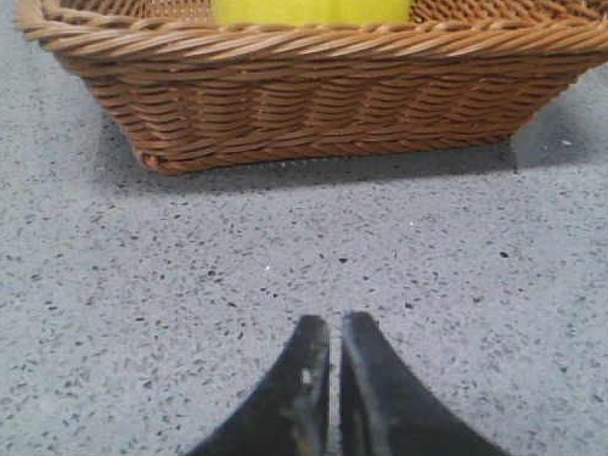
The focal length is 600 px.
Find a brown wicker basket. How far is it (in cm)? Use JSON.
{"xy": [202, 94], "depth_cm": 21.4}
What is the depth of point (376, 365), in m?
0.090
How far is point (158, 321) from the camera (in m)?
0.180
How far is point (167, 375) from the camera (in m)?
0.164
